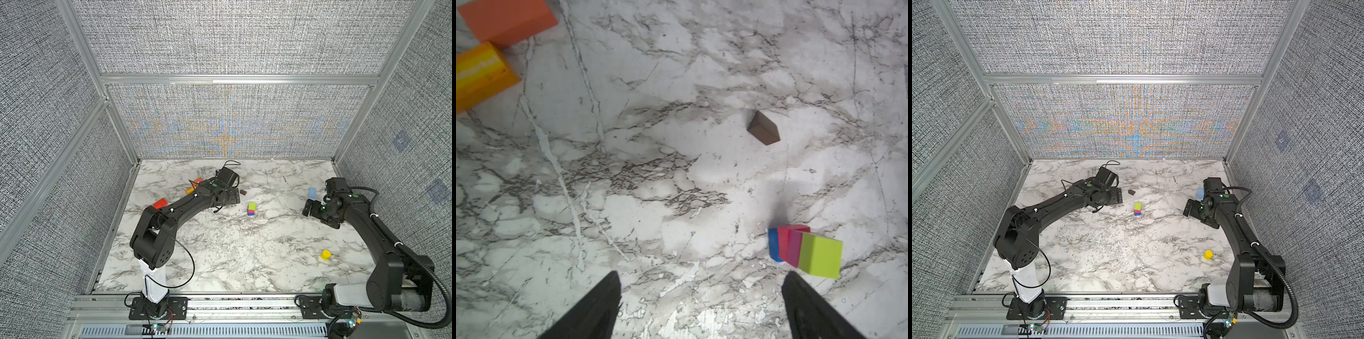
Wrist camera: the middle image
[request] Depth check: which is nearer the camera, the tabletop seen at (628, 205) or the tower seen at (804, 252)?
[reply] the tower
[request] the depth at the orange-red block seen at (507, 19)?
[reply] roughly 17.8 centimetres
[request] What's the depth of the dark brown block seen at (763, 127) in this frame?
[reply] roughly 18.4 centimetres
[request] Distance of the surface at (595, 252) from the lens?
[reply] roughly 18.5 centimetres
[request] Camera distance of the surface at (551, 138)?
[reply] roughly 18.8 centimetres
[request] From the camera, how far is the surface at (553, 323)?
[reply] roughly 17.8 centimetres
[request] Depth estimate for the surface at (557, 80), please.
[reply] roughly 19.2 centimetres
